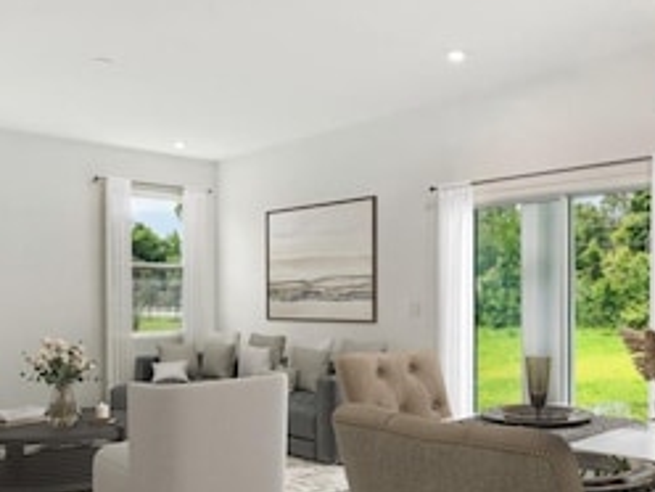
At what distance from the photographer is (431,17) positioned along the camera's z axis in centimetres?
385

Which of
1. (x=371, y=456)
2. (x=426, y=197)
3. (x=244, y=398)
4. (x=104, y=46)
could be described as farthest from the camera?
(x=426, y=197)

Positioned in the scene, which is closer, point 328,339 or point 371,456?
point 371,456

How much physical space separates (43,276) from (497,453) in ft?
21.0

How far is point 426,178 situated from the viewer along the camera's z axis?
557 cm

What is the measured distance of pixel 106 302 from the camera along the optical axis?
7007 millimetres

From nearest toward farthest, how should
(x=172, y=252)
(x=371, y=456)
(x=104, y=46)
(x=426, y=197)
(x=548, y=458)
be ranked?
1. (x=548, y=458)
2. (x=371, y=456)
3. (x=104, y=46)
4. (x=426, y=197)
5. (x=172, y=252)

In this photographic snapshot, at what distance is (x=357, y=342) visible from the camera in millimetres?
5971

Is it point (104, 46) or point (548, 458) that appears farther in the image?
point (104, 46)

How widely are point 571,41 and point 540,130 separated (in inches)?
30.7

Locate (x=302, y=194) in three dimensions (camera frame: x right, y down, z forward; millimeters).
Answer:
(-178, -449, 6795)

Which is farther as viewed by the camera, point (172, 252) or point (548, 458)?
point (172, 252)

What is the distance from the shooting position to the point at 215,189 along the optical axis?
7957 mm

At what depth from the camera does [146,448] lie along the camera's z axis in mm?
3264

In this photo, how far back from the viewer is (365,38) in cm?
421

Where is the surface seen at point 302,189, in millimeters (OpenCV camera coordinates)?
(-177, -498, 6804)

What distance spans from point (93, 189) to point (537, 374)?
5.86m

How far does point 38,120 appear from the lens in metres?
6.37

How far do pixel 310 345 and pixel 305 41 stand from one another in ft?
9.26

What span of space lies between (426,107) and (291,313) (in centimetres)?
239

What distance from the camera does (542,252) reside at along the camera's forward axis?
501 cm

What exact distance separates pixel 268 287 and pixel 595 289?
3.43 metres

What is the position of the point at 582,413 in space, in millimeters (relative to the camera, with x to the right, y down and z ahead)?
(899, 589, 2311)
